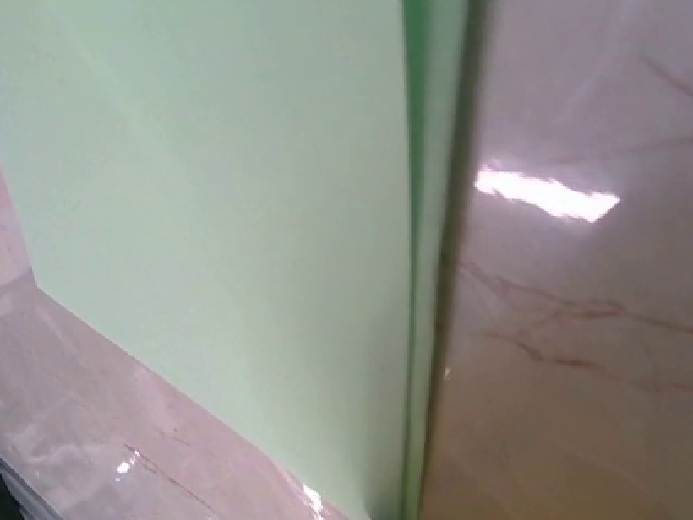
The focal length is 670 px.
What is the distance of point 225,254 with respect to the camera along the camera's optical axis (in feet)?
0.285

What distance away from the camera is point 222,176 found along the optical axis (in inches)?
3.14

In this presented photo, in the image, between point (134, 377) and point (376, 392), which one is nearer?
point (376, 392)

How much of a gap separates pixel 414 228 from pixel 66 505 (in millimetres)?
221

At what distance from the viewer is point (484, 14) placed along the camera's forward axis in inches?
1.94

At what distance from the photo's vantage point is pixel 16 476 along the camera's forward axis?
276 mm

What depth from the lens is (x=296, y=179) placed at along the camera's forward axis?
2.79 inches

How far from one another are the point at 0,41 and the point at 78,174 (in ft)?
0.073

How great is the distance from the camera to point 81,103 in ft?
0.314

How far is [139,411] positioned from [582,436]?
0.333 ft

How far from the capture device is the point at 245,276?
3.38 inches

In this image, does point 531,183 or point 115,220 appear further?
point 115,220

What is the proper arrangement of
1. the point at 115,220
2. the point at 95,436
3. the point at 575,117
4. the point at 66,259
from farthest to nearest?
the point at 95,436 → the point at 66,259 → the point at 115,220 → the point at 575,117

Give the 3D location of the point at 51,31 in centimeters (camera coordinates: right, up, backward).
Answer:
(-3.9, 3.1, -9.2)

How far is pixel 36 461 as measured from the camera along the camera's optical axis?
9.19 inches

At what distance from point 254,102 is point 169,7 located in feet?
0.047

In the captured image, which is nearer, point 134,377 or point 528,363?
point 528,363

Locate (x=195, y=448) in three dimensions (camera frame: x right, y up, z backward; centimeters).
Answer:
(-2.9, -3.6, -12.4)

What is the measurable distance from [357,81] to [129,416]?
10.7 centimetres

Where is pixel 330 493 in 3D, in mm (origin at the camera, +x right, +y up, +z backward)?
(-2, -35, -96)

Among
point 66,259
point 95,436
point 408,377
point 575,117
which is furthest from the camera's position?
point 95,436

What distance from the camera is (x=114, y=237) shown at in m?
0.108
